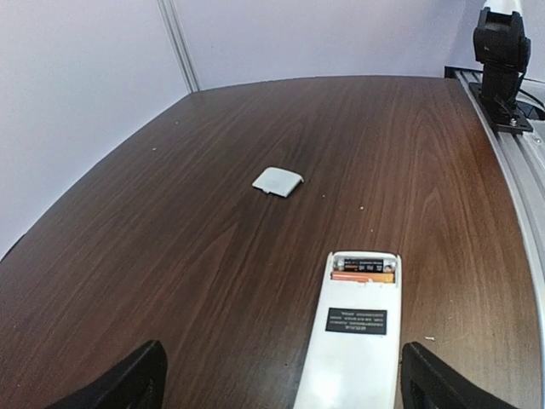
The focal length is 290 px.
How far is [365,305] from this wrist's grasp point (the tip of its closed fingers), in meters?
0.094

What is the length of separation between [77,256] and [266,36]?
62.9cm

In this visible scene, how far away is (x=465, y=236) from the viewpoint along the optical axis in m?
0.207

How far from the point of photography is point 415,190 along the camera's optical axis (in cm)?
26.1

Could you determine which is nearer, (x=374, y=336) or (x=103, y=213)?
(x=374, y=336)

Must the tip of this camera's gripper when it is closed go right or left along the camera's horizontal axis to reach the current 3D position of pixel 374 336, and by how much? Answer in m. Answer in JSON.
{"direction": "right", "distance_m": 0.054}

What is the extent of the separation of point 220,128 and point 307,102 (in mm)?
162

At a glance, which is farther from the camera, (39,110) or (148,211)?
(39,110)

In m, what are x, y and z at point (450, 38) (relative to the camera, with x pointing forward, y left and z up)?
(0.465, -0.366, 0.374)

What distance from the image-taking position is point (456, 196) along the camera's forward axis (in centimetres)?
24.3

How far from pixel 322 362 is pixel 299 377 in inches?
0.90

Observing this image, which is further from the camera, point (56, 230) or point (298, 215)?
point (56, 230)

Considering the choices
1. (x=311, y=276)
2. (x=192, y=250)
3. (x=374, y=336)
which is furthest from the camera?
(x=192, y=250)

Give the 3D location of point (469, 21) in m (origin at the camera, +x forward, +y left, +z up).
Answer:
(0.420, -0.400, 0.402)

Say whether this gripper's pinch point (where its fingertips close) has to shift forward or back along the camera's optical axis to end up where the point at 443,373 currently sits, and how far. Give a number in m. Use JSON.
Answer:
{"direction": "back", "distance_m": 0.026}

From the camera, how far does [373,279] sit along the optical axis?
0.602ft

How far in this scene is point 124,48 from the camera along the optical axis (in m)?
0.563

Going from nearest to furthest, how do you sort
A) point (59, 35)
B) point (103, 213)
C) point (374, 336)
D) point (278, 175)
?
point (374, 336), point (278, 175), point (103, 213), point (59, 35)

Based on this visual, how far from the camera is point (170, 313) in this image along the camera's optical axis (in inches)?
8.39

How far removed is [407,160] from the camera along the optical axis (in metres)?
0.301

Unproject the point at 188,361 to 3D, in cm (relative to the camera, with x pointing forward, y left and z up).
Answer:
(17.9, 6.5, -10.6)

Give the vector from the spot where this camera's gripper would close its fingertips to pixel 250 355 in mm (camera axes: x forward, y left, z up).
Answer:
(83, 21, -43)

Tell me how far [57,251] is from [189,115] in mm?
399

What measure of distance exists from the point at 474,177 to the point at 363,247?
0.157 m

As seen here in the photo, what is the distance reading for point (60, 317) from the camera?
0.227m

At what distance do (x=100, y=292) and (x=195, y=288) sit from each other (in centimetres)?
11.4

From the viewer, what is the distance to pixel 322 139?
1.222 feet
